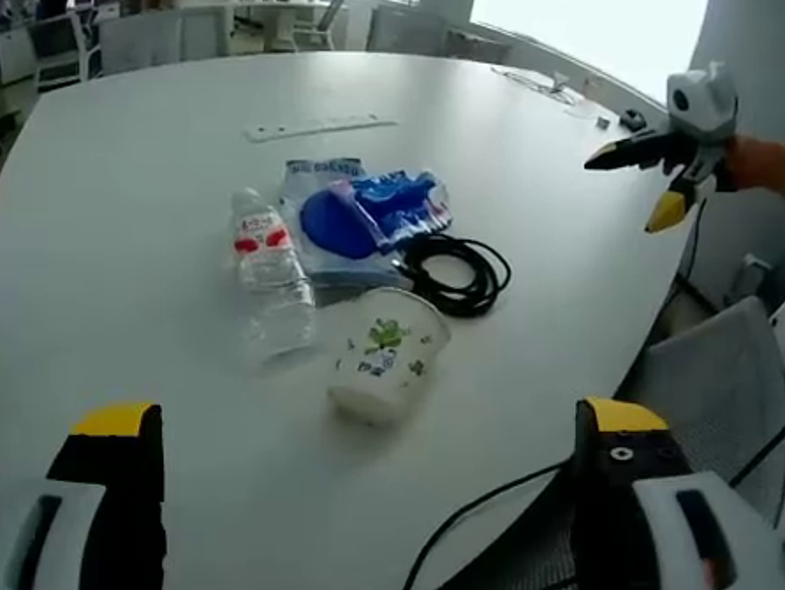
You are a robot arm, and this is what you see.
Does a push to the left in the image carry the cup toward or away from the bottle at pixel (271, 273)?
toward
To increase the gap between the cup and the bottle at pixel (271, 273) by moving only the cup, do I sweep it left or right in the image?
right
